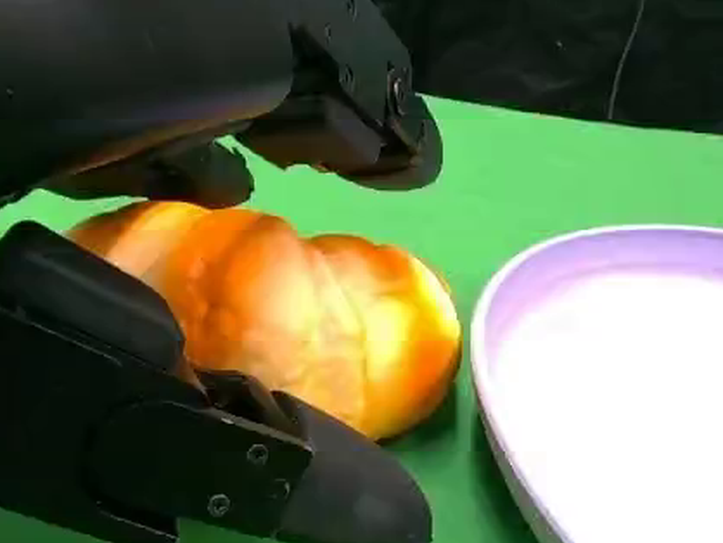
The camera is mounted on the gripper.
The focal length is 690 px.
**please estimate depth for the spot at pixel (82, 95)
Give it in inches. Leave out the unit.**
2.4

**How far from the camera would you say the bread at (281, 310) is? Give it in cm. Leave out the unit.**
13.3

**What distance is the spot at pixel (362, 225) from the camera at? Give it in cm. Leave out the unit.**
27.3

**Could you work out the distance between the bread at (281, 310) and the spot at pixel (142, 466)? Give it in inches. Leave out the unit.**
2.1

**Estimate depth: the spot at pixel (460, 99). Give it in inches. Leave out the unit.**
31.6

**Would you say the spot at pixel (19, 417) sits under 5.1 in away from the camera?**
Yes

